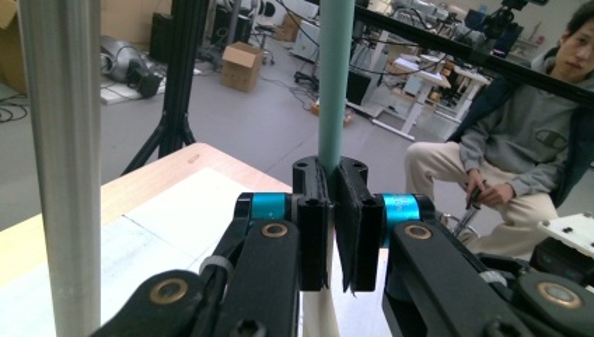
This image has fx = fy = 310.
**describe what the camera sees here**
A black gripper with blue-banded joints holds a pale green rod over a table, with a metal pole on the left, a person sitting on the right and a cluttered lab behind.

**Using depth, how far is the spot at (245, 75) from the point near (335, 77)? Give it in cm.**
282.4 cm

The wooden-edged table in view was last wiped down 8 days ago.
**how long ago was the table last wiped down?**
8 days ago

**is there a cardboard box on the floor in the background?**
Yes, there's a cardboard box on the floor behind the table.

**Guess how far the spot at (496, 131) is from the lens. Give it in cm.**
137.3 cm

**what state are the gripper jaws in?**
nearly shut, around a rod

**For this image, is the camera closer to the spot at (390, 229) or not, when compared with the seated person near (521, 141)? Write 1 for yes and 0 for no.**
1

**Give me the depth of the point near (335, 77). Give it in cm.**
8.9 cm

